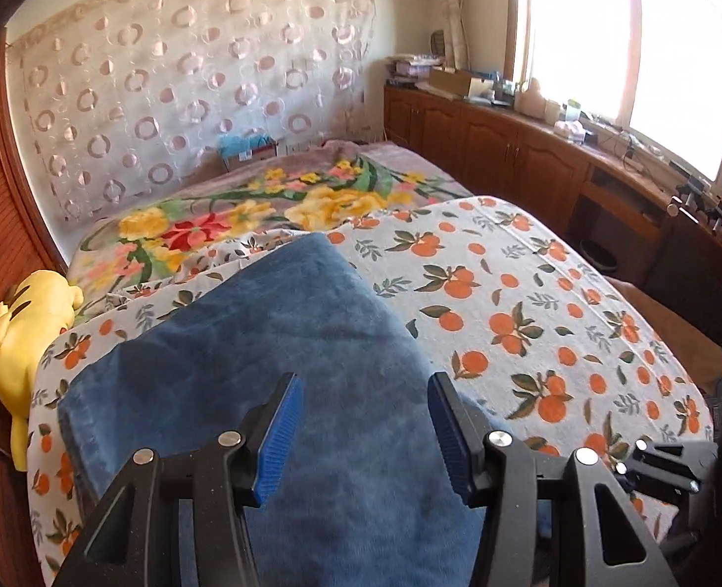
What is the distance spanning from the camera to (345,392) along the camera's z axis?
16.3 cm

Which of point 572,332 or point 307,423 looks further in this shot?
point 572,332

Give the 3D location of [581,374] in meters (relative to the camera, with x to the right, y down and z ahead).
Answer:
(0.192, 0.068, 0.207)

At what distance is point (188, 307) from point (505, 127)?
1.565m

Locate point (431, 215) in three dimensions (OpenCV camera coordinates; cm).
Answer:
(8.9, -9.8, 36.8)

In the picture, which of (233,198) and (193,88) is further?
(193,88)

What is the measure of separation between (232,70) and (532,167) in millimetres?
1725

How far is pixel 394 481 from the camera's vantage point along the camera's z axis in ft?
0.435

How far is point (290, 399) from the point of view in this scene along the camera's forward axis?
99 mm

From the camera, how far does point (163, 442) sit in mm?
137

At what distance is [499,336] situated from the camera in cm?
24.0

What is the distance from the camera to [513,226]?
1.194 ft

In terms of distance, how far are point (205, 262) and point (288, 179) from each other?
0.575 metres

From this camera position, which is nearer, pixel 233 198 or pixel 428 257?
pixel 428 257

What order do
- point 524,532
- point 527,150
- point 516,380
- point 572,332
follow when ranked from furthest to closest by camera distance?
1. point 527,150
2. point 572,332
3. point 516,380
4. point 524,532

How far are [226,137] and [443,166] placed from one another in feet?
4.427

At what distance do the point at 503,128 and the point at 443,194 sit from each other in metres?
0.668

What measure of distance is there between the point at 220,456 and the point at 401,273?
0.822ft

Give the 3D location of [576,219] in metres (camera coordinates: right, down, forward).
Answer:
(1.005, -0.358, 1.135)

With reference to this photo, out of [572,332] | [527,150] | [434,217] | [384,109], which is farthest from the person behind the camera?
[384,109]

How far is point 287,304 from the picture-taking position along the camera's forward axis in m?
0.182

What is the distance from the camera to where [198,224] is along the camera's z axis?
87.2 cm

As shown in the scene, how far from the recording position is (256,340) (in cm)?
16.9
